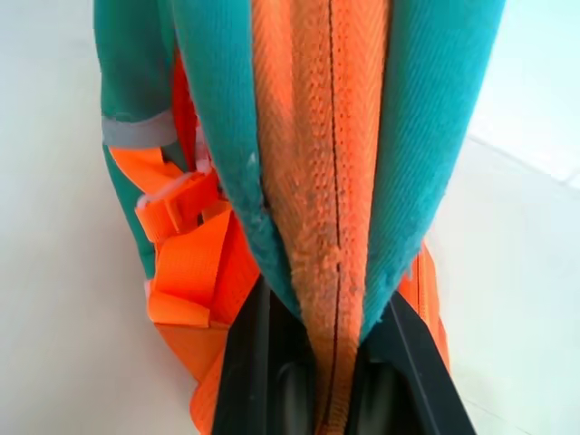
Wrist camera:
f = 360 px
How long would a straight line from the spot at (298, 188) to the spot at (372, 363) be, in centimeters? 3.1 centimeters
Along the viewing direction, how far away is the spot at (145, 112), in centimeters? 14.8 centimeters
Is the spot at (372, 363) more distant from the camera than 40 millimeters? Yep
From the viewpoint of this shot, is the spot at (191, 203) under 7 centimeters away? Nope
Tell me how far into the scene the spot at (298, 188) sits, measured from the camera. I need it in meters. 0.059 meters
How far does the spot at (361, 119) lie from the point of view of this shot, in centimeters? 5.7 centimeters
